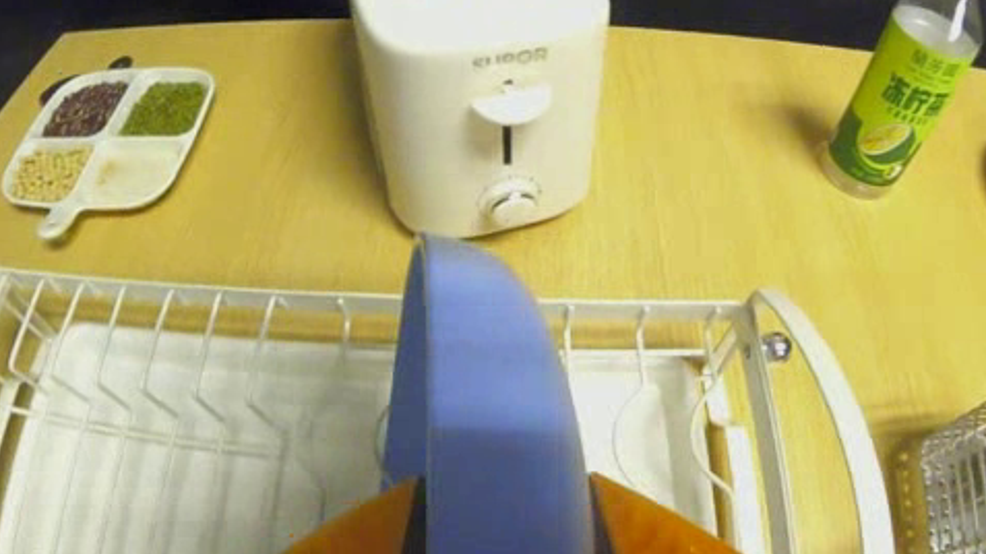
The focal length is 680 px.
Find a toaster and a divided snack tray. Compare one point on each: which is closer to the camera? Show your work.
Toaster: pixel (478, 42), depth ≈ 28.0 cm
Divided snack tray: pixel (129, 172), depth ≈ 40.2 cm
Comparison: 28.0 < 40.2
Closer to the camera: toaster
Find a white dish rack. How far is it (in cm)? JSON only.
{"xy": [147, 441], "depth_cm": 29.7}
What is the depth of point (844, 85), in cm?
53.4
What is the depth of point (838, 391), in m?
0.205
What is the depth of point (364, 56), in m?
0.305
